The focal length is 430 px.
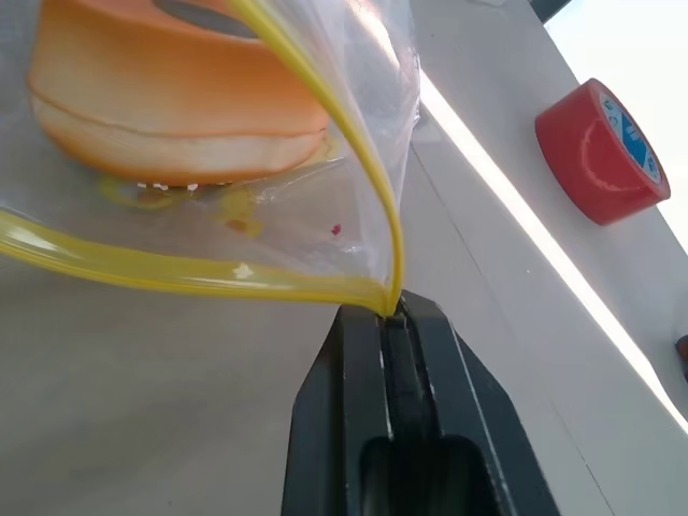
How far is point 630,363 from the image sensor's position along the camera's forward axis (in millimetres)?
289

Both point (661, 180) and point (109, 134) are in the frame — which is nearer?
point (109, 134)

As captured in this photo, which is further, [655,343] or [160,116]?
[655,343]

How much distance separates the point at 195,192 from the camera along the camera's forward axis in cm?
13.2

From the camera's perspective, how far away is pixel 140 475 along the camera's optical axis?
95mm

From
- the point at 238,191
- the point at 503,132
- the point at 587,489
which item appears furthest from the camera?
the point at 503,132

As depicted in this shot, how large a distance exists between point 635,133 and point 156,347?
418mm

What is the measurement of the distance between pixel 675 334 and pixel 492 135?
9.87 inches

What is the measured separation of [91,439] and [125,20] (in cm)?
9.5

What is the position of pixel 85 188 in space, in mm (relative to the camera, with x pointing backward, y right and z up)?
(-114, -70, 20)

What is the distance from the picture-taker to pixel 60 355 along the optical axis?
0.095 meters

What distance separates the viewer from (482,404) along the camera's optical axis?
61 mm

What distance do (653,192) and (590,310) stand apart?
4.36 inches

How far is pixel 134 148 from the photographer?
110 millimetres

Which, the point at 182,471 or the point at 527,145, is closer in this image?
the point at 182,471

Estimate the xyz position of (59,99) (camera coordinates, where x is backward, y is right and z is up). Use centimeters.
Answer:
(-10.1, -6.8, 3.9)

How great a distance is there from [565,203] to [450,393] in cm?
32.3

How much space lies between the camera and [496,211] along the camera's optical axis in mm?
262

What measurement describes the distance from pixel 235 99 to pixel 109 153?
0.118 feet

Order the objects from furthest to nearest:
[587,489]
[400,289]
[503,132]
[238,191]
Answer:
[503,132]
[587,489]
[238,191]
[400,289]

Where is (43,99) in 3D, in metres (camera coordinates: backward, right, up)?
(-0.101, -0.072, 0.039)

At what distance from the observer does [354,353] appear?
0.067 meters

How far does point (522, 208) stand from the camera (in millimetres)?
286
